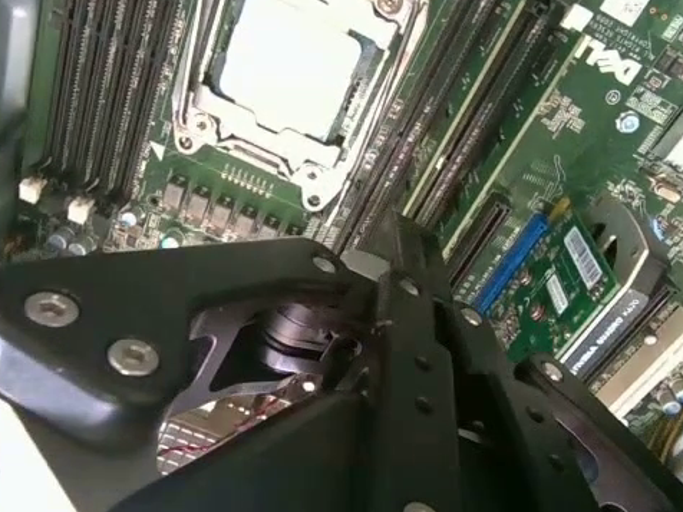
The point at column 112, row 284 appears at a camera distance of eighty-six millimetres.
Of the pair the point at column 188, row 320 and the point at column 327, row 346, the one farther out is the point at column 327, row 346.
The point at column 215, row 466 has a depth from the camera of sixty-nine millimetres.
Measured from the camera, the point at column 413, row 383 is eighty-nine millimetres away.
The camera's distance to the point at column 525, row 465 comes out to eighty-two millimetres.
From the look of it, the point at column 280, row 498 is sixty-eight millimetres from the camera.
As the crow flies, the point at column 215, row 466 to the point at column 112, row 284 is thirty-three millimetres.
